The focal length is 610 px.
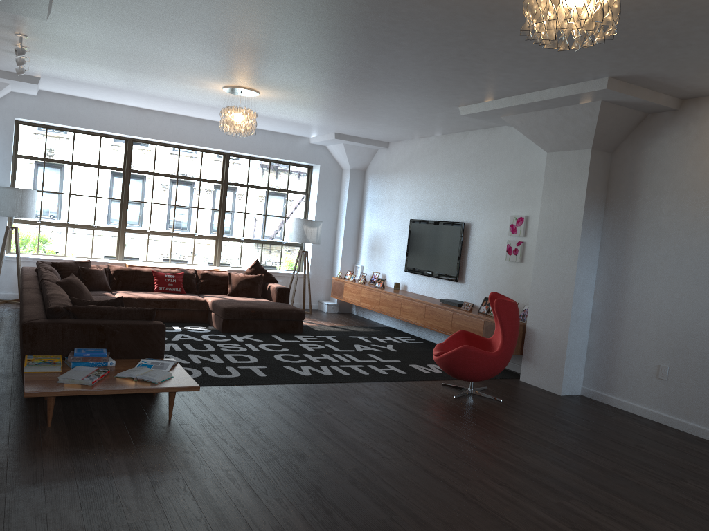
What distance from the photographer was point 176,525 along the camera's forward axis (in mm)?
2921

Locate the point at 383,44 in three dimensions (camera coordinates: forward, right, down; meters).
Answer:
(4.94, 0.23, -1.78)

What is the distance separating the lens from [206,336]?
750 centimetres

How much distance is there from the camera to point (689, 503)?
3.82 meters

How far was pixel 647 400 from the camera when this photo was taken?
19.1 ft

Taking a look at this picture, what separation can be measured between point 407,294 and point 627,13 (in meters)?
5.65

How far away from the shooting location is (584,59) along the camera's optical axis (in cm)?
478

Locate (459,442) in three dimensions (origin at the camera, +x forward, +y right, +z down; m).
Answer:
(4.54, 0.78, 1.31)

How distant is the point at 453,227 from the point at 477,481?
198 inches

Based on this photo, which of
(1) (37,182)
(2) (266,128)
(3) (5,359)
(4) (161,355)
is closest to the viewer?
(4) (161,355)

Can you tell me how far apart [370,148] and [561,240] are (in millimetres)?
4751

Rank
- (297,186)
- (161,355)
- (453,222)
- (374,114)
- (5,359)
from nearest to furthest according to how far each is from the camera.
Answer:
(161,355)
(5,359)
(374,114)
(453,222)
(297,186)

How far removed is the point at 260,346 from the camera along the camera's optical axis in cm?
726

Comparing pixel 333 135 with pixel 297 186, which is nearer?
pixel 333 135

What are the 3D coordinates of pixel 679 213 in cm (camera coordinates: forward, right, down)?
(564, 299, -47)

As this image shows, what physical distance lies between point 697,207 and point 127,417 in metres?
5.07

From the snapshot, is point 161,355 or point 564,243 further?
point 564,243

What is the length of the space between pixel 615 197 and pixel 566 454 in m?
2.93

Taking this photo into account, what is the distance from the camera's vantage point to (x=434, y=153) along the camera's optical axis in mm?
9080

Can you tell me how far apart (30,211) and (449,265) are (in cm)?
575

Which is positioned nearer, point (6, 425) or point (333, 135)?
point (6, 425)

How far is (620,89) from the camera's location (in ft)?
17.4

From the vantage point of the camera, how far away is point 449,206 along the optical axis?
868 cm
